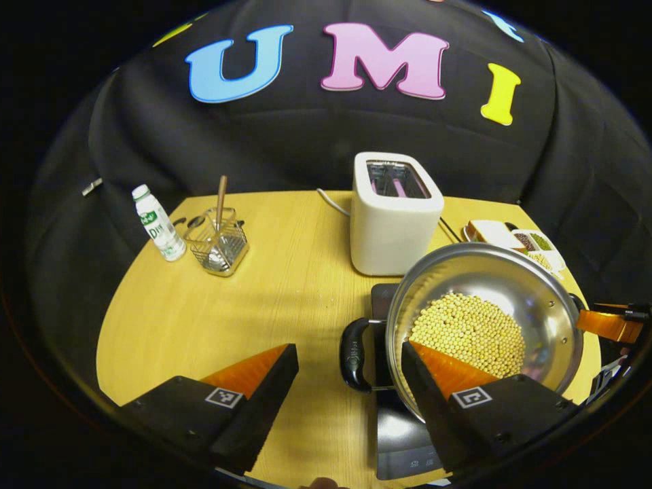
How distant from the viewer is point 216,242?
13.54 inches

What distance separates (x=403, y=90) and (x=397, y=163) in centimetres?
33.8

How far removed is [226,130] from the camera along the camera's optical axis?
0.551 meters

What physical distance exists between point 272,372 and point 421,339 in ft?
0.583

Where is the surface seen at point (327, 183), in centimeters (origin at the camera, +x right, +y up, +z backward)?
(0.2, 22.9, -70.7)

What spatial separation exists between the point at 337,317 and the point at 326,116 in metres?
0.588

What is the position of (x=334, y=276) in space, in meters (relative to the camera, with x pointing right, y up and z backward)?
(0.014, -0.063, -0.384)

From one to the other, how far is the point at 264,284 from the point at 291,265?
0.213 feet

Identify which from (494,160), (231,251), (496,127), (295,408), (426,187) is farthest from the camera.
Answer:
(494,160)

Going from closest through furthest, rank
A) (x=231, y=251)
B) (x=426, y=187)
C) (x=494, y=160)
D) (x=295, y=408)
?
(x=295, y=408), (x=426, y=187), (x=231, y=251), (x=494, y=160)

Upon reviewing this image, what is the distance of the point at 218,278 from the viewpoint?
382 mm

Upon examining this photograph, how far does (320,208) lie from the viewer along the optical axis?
545mm

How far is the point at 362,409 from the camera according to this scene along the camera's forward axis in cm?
20.1

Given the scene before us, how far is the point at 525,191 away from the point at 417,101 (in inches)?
26.17

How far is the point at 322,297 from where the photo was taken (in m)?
0.349

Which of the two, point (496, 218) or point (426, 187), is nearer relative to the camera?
point (426, 187)

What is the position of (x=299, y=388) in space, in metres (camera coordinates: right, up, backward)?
(-0.044, -0.215, -0.230)

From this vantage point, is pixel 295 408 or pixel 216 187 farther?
pixel 216 187

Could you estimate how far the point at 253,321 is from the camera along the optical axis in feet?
1.038

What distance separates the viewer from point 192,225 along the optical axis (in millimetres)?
361

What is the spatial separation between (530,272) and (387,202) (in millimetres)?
238

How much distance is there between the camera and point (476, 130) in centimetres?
49.2

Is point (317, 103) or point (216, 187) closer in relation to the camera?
point (317, 103)
